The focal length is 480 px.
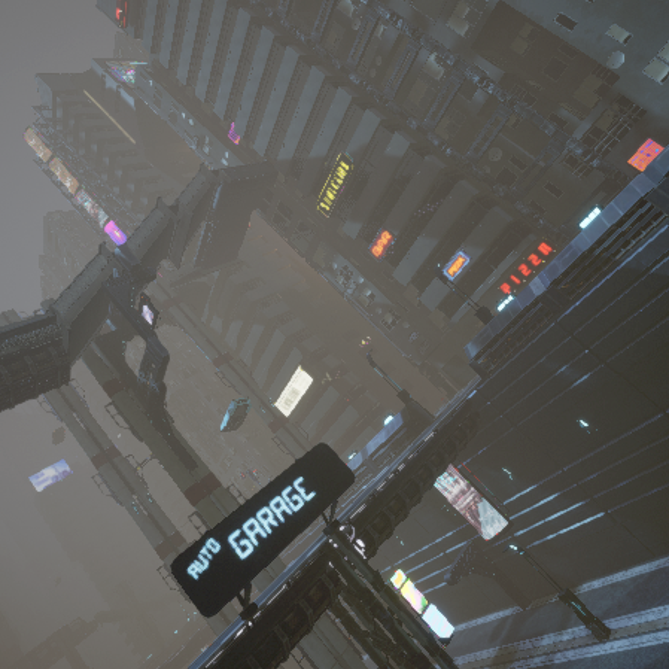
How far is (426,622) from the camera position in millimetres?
19504

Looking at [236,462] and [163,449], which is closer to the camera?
[163,449]

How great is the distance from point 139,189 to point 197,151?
16.7 metres

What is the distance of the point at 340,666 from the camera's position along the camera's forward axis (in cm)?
2553

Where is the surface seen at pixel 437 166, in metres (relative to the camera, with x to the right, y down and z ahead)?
(7.02, -11.84, 35.12)

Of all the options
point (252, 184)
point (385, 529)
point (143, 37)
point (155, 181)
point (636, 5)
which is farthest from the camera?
point (155, 181)

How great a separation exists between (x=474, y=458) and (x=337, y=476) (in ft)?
46.7

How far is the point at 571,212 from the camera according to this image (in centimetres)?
3408

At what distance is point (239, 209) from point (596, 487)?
36.0 meters

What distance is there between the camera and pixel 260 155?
4851 centimetres

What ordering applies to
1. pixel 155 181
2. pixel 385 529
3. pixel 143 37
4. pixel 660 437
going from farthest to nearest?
pixel 155 181 > pixel 143 37 > pixel 660 437 > pixel 385 529

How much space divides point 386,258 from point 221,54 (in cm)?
2413

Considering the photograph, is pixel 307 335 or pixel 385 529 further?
pixel 307 335

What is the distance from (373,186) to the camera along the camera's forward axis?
38648 mm

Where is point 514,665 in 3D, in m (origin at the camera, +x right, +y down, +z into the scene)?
(9.73, 18.18, 26.73)

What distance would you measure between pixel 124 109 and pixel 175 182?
1215 cm

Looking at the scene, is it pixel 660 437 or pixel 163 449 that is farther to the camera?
pixel 163 449

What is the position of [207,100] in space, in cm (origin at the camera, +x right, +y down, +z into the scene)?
(-1261, -2286, 4646)

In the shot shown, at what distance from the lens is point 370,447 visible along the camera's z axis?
119ft

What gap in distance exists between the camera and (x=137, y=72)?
173 ft

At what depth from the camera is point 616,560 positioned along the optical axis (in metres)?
27.2

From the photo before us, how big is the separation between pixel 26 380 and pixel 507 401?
26041 millimetres

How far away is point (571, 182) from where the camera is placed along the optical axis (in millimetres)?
33485
